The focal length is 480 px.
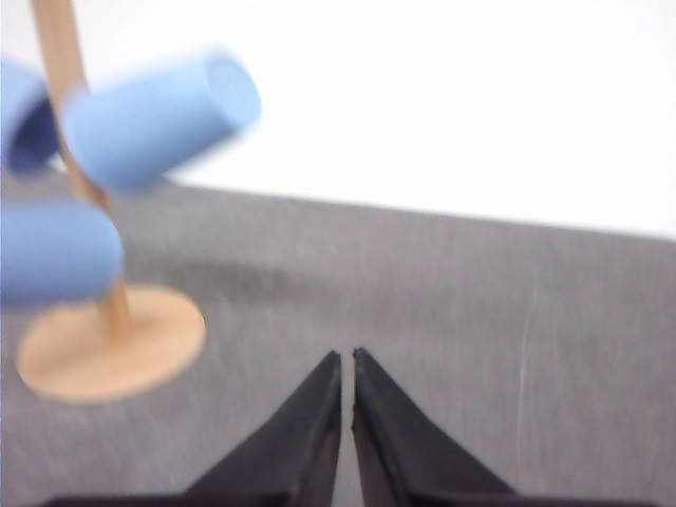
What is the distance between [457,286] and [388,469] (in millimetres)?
500

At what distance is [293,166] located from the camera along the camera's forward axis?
0.767 metres

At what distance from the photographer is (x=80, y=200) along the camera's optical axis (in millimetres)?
346

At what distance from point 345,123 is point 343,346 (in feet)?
1.290

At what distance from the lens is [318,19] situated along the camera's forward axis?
0.663 metres

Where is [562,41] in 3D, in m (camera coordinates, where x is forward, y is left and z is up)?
(0.621, -0.278, 0.272)

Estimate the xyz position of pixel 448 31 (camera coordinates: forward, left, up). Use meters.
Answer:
(0.639, -0.135, 0.294)

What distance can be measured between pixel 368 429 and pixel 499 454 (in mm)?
304

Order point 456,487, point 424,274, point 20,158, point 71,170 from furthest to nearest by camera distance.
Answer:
point 424,274, point 20,158, point 71,170, point 456,487

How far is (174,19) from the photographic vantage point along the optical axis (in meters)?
0.696

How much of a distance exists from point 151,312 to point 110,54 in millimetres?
484

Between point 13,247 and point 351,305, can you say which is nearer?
point 13,247

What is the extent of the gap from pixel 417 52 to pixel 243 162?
0.319m

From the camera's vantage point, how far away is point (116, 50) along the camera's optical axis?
2.402 feet

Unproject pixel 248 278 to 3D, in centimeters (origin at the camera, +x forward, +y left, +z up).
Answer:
(54.9, 11.3, -3.0)

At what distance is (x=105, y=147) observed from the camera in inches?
11.76

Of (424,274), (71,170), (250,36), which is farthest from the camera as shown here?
(250,36)

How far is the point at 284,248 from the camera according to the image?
2.025 feet

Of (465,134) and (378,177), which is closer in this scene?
(465,134)

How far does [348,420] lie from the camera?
115 millimetres

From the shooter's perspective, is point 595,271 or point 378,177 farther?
point 378,177

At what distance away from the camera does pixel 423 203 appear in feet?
2.484

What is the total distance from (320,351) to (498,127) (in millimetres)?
435
